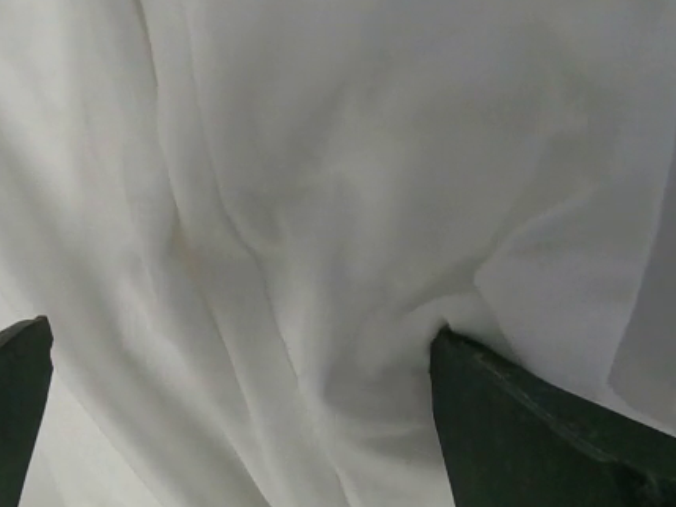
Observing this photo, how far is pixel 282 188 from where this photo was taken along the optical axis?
150 mm

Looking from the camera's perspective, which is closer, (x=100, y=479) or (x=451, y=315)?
(x=451, y=315)

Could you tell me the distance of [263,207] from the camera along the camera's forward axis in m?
0.153

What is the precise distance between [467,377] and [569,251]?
0.103ft

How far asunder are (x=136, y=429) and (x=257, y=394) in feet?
0.150

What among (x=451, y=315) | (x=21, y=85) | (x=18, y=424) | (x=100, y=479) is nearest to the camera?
(x=18, y=424)

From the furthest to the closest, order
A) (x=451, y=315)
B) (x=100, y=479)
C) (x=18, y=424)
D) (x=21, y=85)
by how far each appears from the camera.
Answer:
(x=100, y=479) → (x=21, y=85) → (x=451, y=315) → (x=18, y=424)

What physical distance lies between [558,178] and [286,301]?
6.4cm

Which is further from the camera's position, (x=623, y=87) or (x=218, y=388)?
(x=218, y=388)

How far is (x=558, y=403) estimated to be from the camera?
4.06 inches

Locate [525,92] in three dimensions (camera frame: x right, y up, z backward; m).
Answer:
(0.033, 0.029, -0.127)

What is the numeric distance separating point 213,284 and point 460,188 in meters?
0.066

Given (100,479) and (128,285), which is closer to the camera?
(128,285)

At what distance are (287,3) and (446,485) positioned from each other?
0.113 meters

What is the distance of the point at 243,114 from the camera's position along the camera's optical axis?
14.6 cm

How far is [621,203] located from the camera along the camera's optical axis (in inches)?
5.12

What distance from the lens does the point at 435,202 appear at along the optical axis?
5.46 inches

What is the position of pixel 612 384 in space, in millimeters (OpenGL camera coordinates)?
(55, -27, -145)

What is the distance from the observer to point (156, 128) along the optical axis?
159 millimetres

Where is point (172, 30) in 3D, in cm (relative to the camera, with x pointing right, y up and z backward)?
(-3.7, 4.9, -14.7)

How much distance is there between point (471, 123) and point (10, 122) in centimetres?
12.6

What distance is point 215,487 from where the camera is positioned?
0.621 feet

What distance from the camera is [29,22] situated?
0.544 feet
